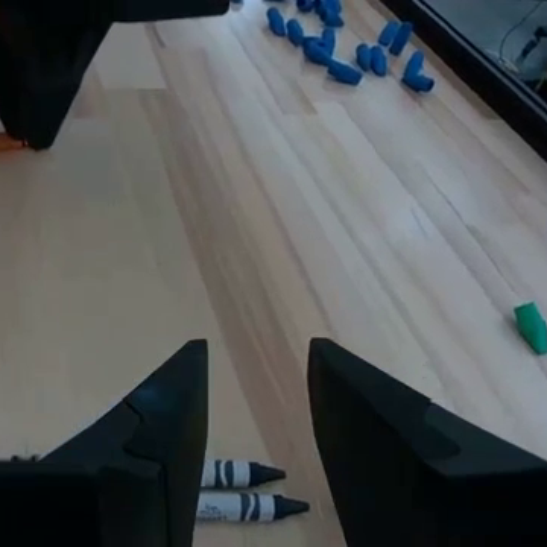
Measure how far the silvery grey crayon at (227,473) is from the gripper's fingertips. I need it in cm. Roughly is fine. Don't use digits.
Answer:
Eight centimetres.
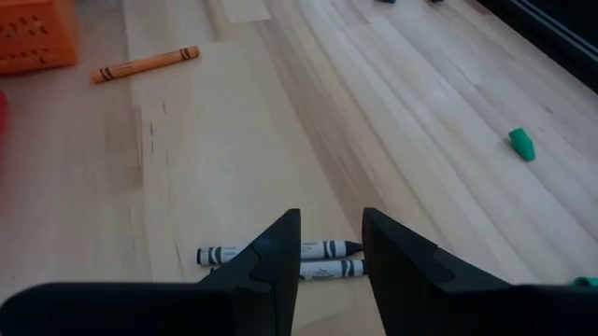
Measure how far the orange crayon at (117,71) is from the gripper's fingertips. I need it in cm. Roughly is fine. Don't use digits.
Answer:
Twenty-two centimetres.
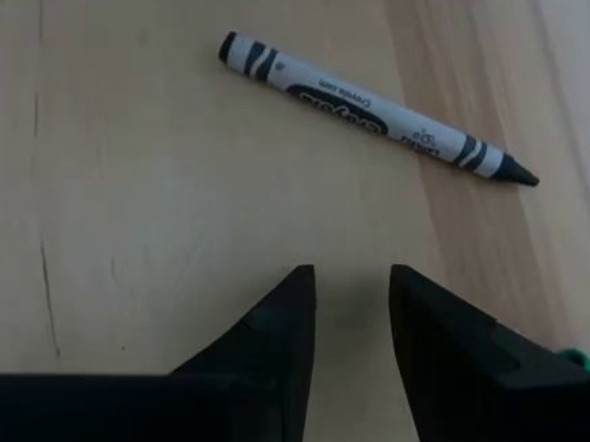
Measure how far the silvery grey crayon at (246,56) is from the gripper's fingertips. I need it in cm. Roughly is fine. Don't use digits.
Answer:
Six centimetres.
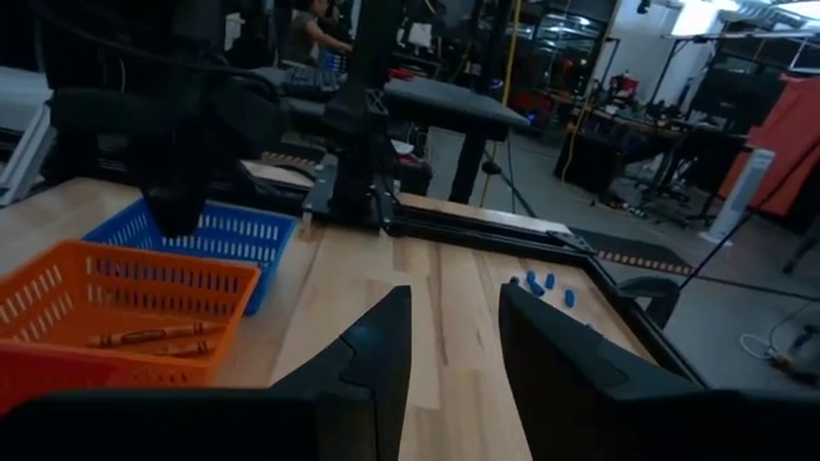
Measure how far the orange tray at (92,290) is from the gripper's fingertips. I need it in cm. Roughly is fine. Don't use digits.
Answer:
Thirty-five centimetres.
